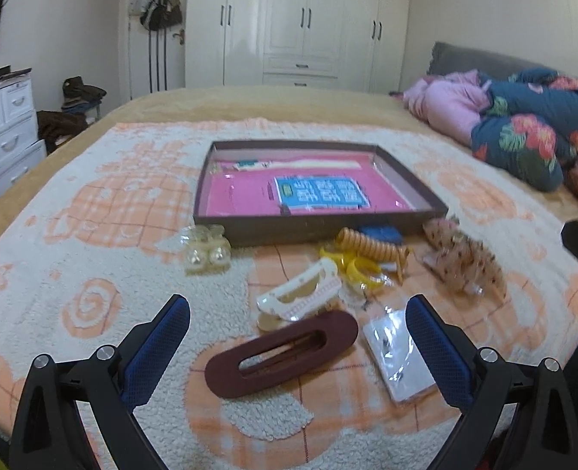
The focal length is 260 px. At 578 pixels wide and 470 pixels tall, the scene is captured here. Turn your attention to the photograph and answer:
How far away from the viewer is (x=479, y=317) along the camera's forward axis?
0.627 feet

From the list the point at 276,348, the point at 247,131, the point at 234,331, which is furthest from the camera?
the point at 247,131

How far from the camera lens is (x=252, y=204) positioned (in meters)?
0.331

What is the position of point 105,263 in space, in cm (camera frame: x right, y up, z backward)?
(-18.6, -3.1, -22.0)

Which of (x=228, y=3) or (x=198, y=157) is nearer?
(x=198, y=157)

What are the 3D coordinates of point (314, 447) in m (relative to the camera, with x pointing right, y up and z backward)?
(0.014, -0.129, -0.121)

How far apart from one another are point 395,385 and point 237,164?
387mm

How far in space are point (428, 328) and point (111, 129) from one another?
837 mm

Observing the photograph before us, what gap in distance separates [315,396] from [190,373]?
0.274ft

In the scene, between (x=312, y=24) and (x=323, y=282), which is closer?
(x=323, y=282)

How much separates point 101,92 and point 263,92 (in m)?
1.613

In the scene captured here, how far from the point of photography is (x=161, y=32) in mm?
2148

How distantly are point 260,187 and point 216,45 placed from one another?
2.542 metres

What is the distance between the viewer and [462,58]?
53.66 inches

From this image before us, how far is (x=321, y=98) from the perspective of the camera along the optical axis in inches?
45.74

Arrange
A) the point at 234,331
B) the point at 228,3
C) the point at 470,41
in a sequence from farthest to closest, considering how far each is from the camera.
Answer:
the point at 228,3 → the point at 470,41 → the point at 234,331

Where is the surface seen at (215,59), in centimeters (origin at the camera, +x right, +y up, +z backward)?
(-74.4, 172.8, -212.6)

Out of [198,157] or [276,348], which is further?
[198,157]

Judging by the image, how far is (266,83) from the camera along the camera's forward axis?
238.3cm

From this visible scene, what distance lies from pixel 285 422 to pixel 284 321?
0.070 m

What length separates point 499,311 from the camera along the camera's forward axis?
19.5 cm

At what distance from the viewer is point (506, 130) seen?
0.545 m

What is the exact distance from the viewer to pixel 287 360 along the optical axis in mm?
157
